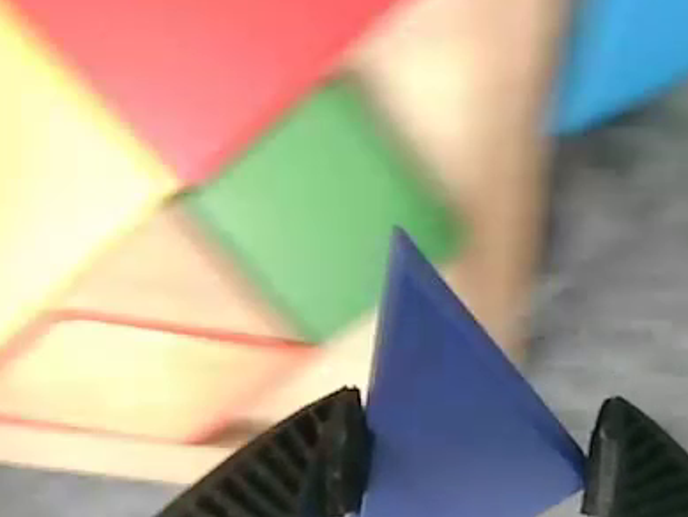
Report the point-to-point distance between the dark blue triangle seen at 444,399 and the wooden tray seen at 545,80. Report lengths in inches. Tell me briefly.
Approximately 2.2 inches.

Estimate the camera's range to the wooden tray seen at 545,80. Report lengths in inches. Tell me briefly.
About 5.2 inches from the camera.

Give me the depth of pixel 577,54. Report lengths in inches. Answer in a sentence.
Its depth is about 5.1 inches.

